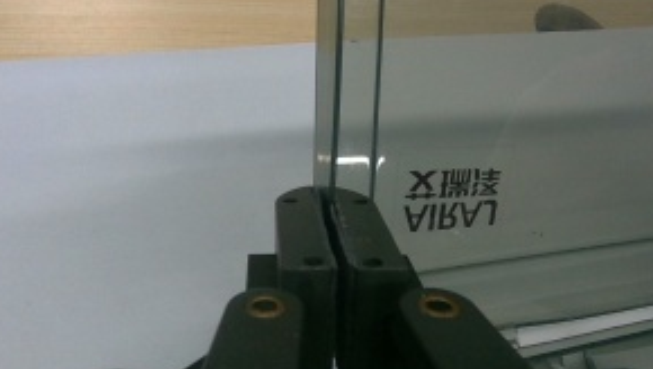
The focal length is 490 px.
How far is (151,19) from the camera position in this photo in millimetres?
209

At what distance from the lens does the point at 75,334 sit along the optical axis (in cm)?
12.4

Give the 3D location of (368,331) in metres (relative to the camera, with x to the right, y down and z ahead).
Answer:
(0.007, 0.024, 0.080)

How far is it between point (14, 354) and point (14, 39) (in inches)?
5.13

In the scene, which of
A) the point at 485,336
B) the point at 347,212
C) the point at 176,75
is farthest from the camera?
the point at 176,75

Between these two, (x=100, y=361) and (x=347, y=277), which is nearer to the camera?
(x=347, y=277)

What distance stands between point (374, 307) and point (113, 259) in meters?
0.090

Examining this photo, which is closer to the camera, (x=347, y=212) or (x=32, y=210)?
(x=347, y=212)

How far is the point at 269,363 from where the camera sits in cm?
6.0

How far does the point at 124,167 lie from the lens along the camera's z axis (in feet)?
0.494

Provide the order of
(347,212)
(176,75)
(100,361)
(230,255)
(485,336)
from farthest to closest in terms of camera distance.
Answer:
(176,75)
(230,255)
(100,361)
(347,212)
(485,336)

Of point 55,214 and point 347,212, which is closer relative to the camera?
point 347,212

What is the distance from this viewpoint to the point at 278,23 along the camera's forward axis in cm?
22.9

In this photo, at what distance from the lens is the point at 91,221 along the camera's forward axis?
139mm

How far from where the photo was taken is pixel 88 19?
0.200 m

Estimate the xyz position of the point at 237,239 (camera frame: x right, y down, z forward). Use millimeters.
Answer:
(-28, 17, 151)

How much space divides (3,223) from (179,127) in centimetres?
6.1

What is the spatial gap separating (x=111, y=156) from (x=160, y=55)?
0.046 meters

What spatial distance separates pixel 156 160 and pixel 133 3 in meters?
0.096

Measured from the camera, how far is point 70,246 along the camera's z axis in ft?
0.441

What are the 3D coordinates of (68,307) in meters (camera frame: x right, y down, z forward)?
(-0.071, 0.034, 0.127)

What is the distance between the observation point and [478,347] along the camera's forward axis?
6.4 cm
